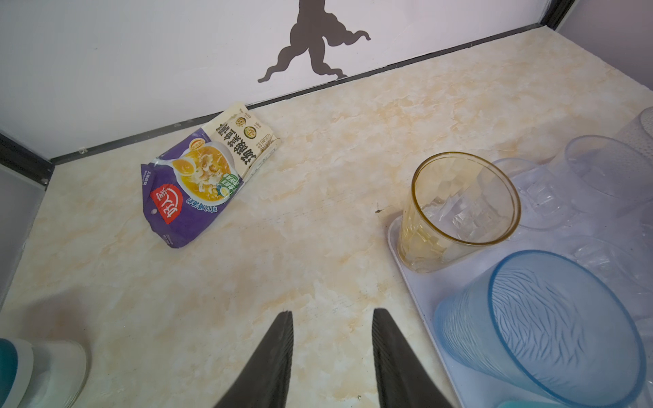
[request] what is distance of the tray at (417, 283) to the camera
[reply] 11.3 in
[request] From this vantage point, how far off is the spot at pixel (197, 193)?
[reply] 14.4 in
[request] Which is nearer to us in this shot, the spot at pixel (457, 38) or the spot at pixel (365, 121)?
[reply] the spot at pixel (365, 121)
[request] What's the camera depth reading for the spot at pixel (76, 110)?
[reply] 16.3 in
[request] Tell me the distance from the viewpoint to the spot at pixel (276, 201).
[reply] 14.2 in
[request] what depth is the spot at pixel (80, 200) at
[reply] 15.3 in
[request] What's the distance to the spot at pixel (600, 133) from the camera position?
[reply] 15.0 in
